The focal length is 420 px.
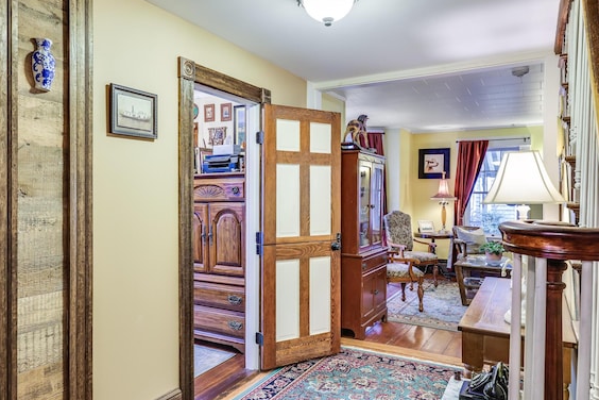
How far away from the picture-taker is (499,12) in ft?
8.10

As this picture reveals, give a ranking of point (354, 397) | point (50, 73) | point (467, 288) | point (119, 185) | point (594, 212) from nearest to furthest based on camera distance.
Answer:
point (594, 212), point (50, 73), point (119, 185), point (354, 397), point (467, 288)

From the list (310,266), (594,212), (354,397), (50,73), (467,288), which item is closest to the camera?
(594,212)

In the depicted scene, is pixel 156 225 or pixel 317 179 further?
pixel 317 179

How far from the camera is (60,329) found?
1841 millimetres

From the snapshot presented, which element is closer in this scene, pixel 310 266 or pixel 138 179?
pixel 138 179

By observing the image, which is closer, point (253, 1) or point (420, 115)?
point (253, 1)

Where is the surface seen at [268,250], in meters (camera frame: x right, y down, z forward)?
(-0.24, 0.38, 3.17)

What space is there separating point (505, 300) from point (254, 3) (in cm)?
219

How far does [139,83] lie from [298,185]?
1474 mm

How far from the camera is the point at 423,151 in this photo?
7610 millimetres

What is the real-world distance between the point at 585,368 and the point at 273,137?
2629 mm

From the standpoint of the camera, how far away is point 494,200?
2070mm

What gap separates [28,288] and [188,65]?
1.50 metres

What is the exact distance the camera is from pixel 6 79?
1.62 m

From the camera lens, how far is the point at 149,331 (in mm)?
2297

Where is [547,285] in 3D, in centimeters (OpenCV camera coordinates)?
(47, 16, 82)

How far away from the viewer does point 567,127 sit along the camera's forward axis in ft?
8.68

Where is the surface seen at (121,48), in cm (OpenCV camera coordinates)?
(-91, -78, 214)

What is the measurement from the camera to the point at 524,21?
2607mm

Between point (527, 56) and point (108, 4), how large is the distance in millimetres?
2824

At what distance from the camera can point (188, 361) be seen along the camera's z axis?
8.33 feet

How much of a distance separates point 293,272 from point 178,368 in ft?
3.70
